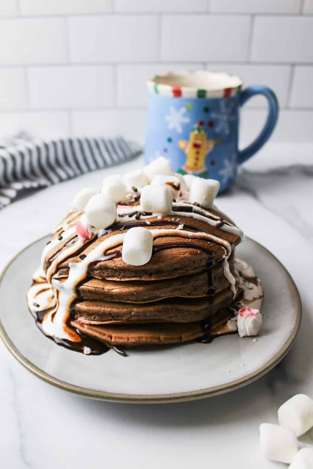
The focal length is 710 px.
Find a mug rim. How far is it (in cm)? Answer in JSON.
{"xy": [193, 88], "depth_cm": 63.8}
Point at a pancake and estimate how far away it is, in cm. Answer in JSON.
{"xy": [146, 288], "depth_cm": 43.9}
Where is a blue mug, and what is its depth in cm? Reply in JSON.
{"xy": [202, 123], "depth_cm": 65.3}
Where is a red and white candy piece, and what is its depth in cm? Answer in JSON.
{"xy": [248, 321], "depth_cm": 44.8}
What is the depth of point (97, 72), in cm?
82.1
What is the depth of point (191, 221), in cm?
46.7
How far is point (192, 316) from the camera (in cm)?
45.3
